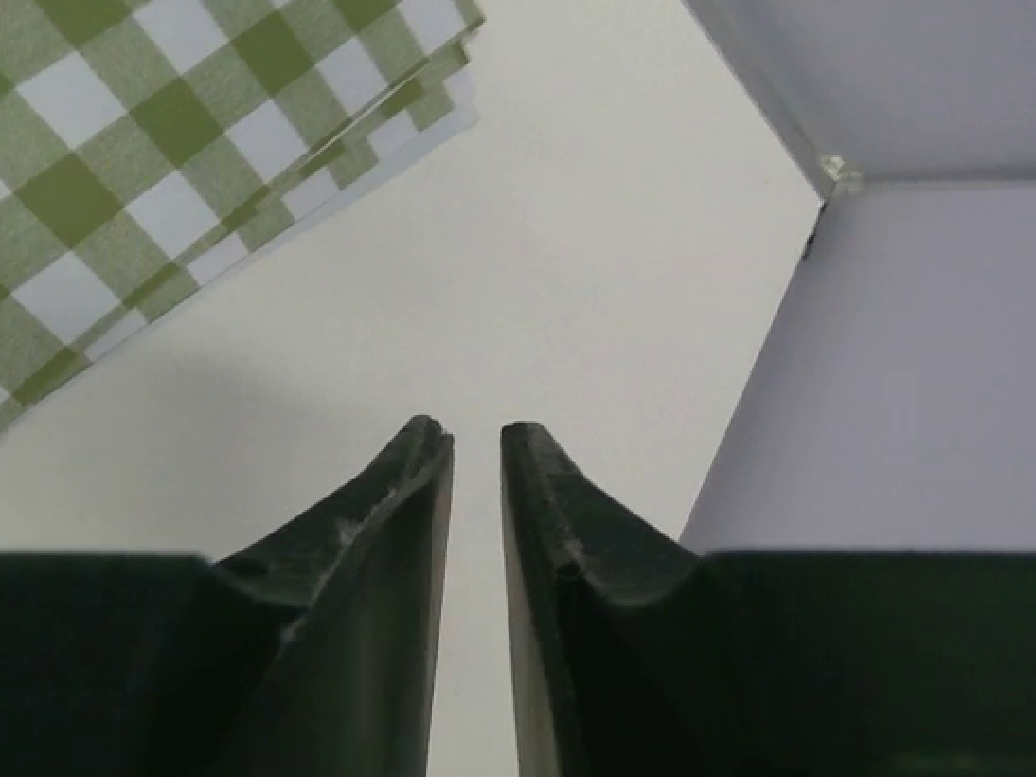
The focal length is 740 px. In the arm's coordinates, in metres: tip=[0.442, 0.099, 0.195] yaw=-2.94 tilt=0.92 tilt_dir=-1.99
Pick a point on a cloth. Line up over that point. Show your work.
Cloth: at (137, 78)
Where the gripper would land: (206, 332)
Error right in the picture ≈ -0.021 m
Error up in the picture ≈ 0.094 m
Picture right, in the arm's axes = (cos(yaw), sin(yaw)) = (cos(-2.94), sin(-2.94)) = (-0.980, -0.200)
Picture up, in the arm's axes = (-sin(yaw), cos(yaw)) = (0.200, -0.980)
Move = error right × picture right + error up × picture up = -0.021 × (-0.980, -0.200) + 0.094 × (0.200, -0.980) = (0.039, -0.088) m
Target = tip + move = (0.442, 0.099) + (0.039, -0.088) = (0.481, 0.011) m
Length of the move = √(0.039² + (-0.088)²) = 0.096 m
Lined up before moving (within 0.02 m)? 0.096 ≥ 0.02, so no
